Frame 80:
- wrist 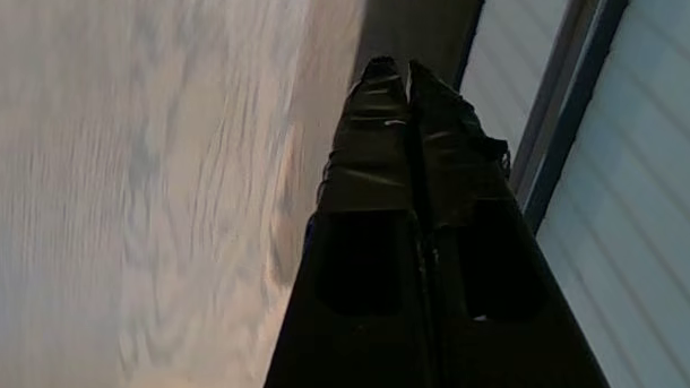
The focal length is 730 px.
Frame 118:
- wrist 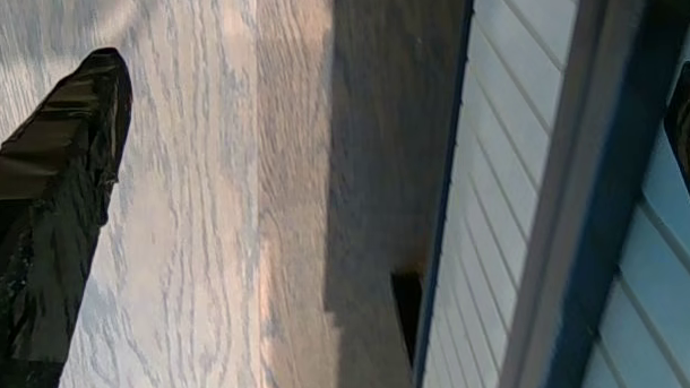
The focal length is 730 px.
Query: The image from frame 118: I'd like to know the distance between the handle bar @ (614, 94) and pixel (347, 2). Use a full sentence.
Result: In the real scene, the handle bar @ (614, 94) and pixel (347, 2) are separated by 0.282 metres, point to point.
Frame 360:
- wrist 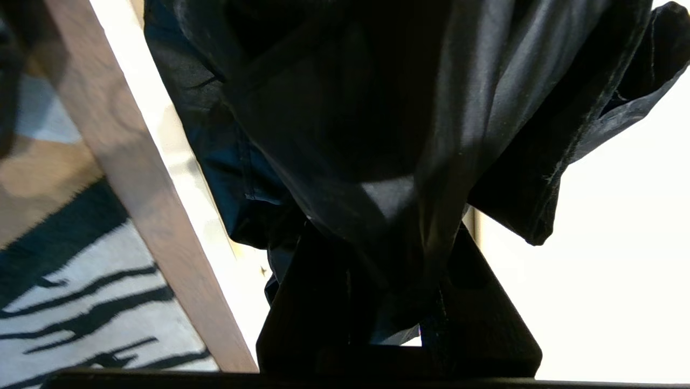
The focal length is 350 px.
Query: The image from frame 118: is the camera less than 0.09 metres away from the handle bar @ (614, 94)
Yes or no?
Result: No.
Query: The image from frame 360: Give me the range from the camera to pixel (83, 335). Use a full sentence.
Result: Pixel (83, 335) has a depth from the camera of 0.696 metres.
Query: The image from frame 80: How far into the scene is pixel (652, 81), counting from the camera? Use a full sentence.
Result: From where the picture was taken, pixel (652, 81) is about 0.263 metres away.
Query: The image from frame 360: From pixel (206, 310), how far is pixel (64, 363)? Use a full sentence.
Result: The distance of pixel (206, 310) from pixel (64, 363) is about 0.302 metres.
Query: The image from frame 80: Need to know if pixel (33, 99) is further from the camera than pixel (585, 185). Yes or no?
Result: Yes.
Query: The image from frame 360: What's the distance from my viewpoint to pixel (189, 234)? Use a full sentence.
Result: Measured from the camera, pixel (189, 234) is 0.664 metres away.
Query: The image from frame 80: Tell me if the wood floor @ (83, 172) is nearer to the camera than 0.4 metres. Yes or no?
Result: No.
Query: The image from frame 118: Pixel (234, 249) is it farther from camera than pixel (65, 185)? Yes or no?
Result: Yes.
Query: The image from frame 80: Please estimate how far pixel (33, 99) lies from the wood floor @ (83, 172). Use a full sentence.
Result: The wood floor @ (83, 172) lies at a distance from pixel (33, 99) of about 0.075 metres.
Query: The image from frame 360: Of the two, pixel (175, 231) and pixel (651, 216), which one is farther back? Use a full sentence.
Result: Comparing pixel (651, 216) and pixel (175, 231), the more distant object is pixel (175, 231).
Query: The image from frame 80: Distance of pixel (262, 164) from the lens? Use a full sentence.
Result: The range from the camera to pixel (262, 164) is 0.620 metres.
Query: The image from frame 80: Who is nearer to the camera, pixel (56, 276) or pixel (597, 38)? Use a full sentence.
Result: Checking pixel (56, 276) against pixel (597, 38), the one with less depth is pixel (597, 38).
